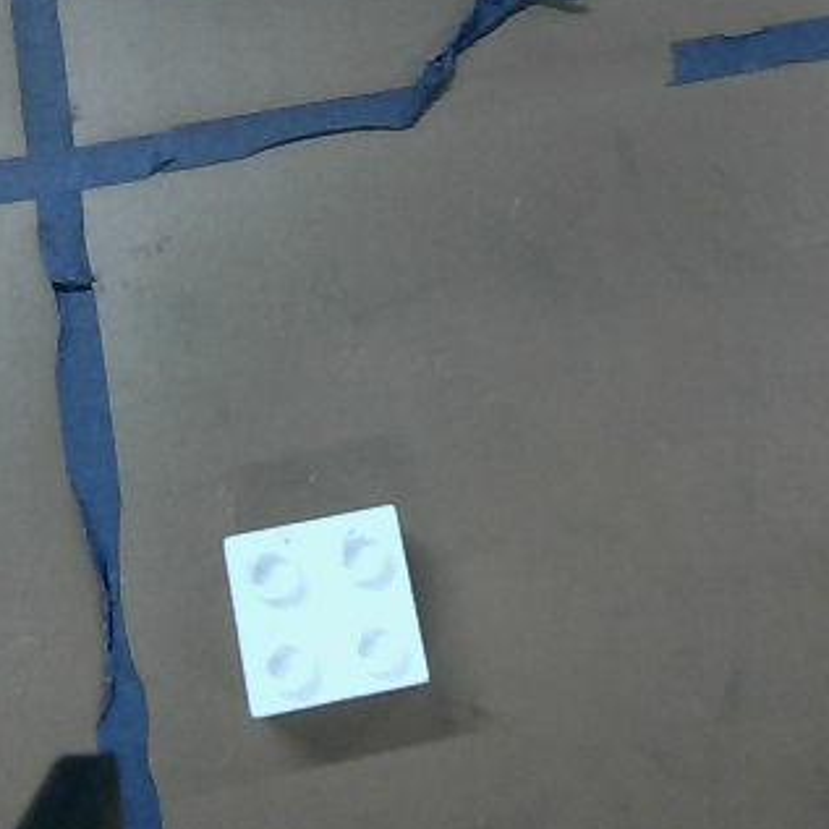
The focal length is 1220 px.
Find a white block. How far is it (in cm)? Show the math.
Position in the image: (322, 589)
Edge pixels: (306, 523), (341, 700)
Size in pixels = sqrt((341 - 306)**2 + (700 - 523)**2) = 180 px
True size ~ 3.1 cm
Distance from the camera = focal length * true size / size in pixels = 1220 * 3.1 / 180 = 21.0 cm
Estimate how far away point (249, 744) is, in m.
0.23
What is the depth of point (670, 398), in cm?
24.4
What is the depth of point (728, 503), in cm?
23.9
